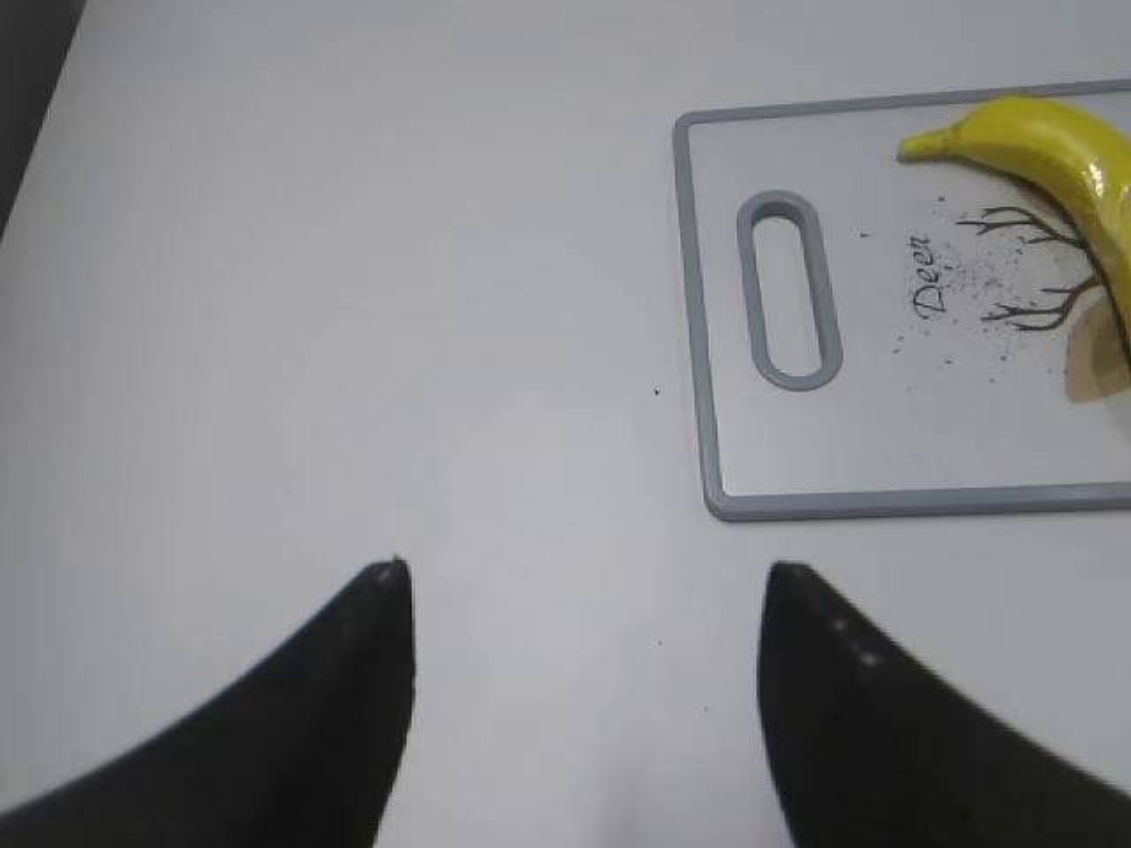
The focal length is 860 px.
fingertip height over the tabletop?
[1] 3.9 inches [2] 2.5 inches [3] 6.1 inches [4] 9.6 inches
[4]
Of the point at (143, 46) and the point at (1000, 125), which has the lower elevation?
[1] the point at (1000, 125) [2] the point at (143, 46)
[2]
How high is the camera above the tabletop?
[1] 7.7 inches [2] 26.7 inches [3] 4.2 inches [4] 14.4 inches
[4]
